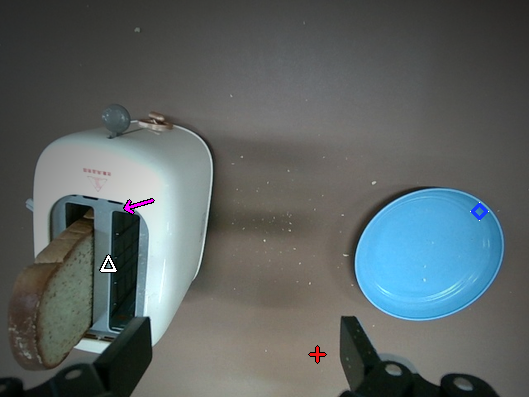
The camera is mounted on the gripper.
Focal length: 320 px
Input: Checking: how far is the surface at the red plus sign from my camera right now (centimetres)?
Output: 51 cm
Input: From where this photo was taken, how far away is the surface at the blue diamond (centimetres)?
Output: 42 cm
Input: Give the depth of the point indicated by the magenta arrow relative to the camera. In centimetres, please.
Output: 28 cm
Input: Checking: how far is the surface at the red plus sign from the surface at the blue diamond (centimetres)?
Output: 32 cm
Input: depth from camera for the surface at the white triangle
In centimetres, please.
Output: 30 cm
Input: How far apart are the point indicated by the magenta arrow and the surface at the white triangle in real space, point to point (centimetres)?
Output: 6 cm
